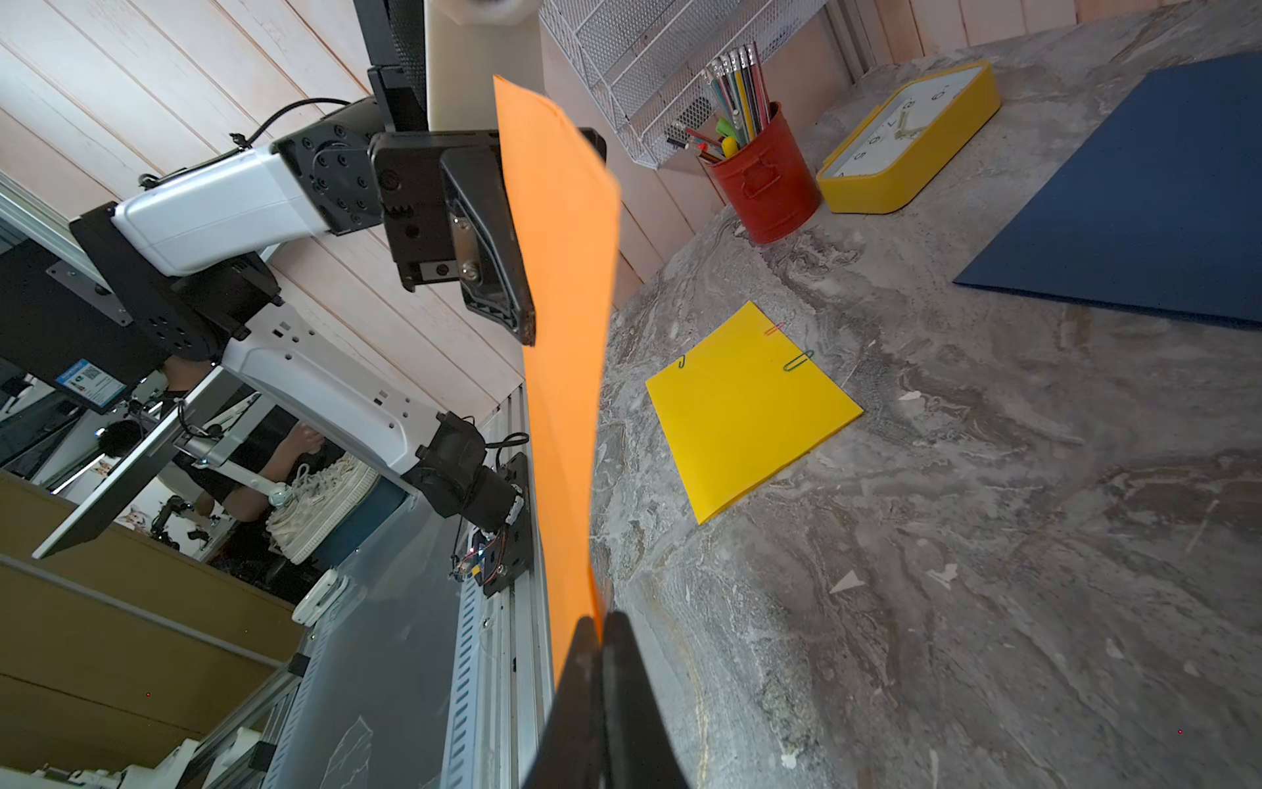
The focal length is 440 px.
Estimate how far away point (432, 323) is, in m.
0.77
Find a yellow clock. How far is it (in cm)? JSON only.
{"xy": [917, 129], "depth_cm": 42.1}
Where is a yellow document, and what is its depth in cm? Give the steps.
Pixel: (747, 404)
Edges: (671, 450), (806, 357)
Size in pixels = √((806 − 671)² + (450 − 357)²) = 164 px
Real size ≈ 15.0 cm
Depth = focal length × real size ÷ size in pixels = 440 × 15.0 ÷ 164 = 40.2 cm
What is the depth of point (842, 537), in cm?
28.5
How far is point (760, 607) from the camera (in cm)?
29.3
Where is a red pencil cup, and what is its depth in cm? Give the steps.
Pixel: (764, 179)
Edges: (748, 144), (798, 226)
Size in pixels = √((798 − 748)² + (226 − 144)²) = 96 px
Real size ≈ 11.1 cm
Depth = focal length × real size ÷ size in pixels = 440 × 11.1 ÷ 96 = 50.9 cm
